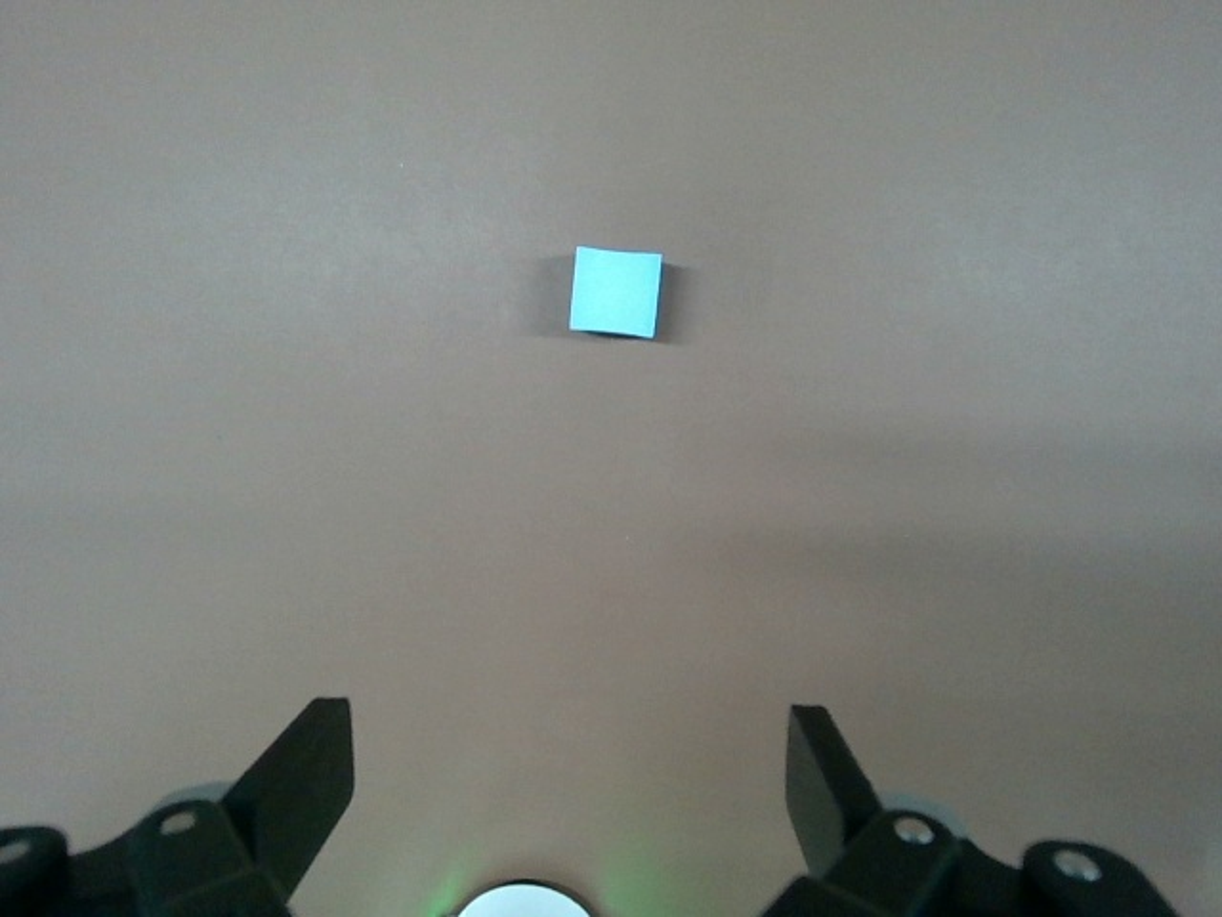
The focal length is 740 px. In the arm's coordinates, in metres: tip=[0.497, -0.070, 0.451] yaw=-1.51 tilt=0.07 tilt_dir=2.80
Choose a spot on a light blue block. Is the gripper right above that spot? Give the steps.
Light blue block: at (617, 285)
Spot straight below the gripper: (619, 460)
Gap right in the picture ~ 0.003 m
Gap up in the picture ~ 0.135 m
Picture right, in the arm's axes = (cos(yaw), sin(yaw)) = (cos(-1.51), sin(-1.51)) = (0.061, -0.998)
Picture up, in the arm's axes = (-sin(yaw), cos(yaw)) = (0.998, 0.061)
Move = gap right * picture right + gap up * picture up = 0.003 * (0.061, -0.998) + 0.135 * (0.998, 0.061) = (0.135, 0.005) m
New position = tip + move = (0.497, -0.070) + (0.135, 0.005) = (0.632, -0.065) m
Distance to move = sqrt(0.135**2 + 0.005**2) = 0.135 m
Lined up (within 0.02 m)? 0.135 >= 0.02, so no
